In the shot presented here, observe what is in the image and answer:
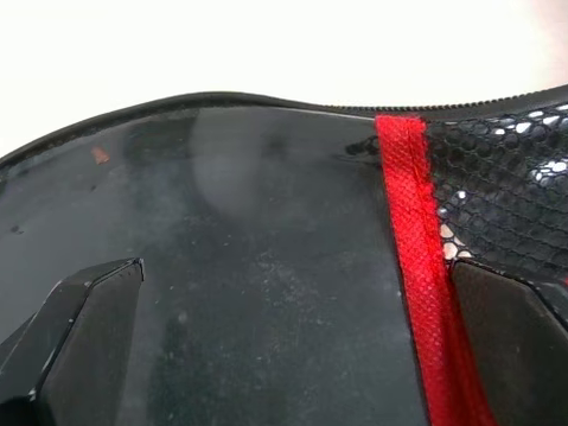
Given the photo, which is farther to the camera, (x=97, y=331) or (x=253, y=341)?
(x=253, y=341)

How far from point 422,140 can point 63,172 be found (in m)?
0.103

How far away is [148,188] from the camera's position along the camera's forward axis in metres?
0.134

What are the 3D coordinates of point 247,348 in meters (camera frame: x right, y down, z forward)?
(-0.009, 0.032, 0.108)

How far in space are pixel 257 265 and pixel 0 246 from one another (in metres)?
0.076

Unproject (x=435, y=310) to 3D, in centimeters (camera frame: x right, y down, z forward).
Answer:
(3.4, 2.2, 10.5)

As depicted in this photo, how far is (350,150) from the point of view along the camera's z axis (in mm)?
125

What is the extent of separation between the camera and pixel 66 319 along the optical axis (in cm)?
6.8

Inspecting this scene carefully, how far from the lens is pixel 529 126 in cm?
11.3

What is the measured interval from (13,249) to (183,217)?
1.98 inches

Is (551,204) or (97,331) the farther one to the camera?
(551,204)

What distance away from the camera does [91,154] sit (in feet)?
0.456

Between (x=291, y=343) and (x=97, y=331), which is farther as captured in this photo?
(x=291, y=343)

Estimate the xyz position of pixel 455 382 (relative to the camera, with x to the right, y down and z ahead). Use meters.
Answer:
(0.035, 0.035, 0.097)

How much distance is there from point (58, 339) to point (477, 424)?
0.254 feet

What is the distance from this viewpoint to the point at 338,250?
11.5cm

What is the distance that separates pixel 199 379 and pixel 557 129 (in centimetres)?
10.1

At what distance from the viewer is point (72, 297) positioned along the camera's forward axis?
7.4cm

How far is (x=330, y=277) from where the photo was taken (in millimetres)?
113

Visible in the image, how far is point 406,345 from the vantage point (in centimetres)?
10.3

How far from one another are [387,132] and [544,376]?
0.068 metres
